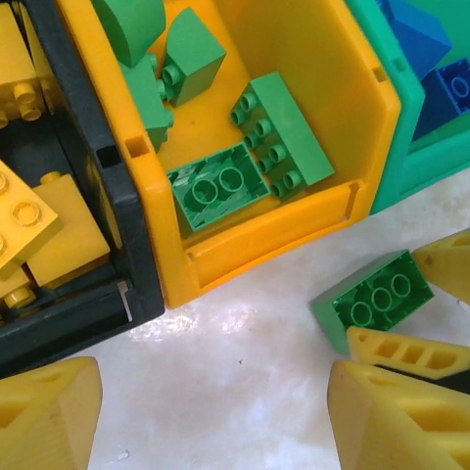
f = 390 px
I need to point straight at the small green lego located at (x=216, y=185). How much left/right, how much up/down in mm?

right 1 mm / up 10 mm

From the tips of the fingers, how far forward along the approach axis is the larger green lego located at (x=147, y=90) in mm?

roughly 125 mm

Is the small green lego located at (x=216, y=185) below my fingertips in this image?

no

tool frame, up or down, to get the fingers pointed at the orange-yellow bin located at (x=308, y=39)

up

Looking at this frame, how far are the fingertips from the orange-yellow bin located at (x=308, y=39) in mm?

roughly 170 mm

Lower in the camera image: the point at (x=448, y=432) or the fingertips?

the point at (x=448, y=432)

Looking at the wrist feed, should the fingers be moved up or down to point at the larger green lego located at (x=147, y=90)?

up

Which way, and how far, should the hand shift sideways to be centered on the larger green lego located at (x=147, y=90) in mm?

left 32 mm

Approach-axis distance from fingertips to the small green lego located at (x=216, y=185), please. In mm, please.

roughly 120 mm

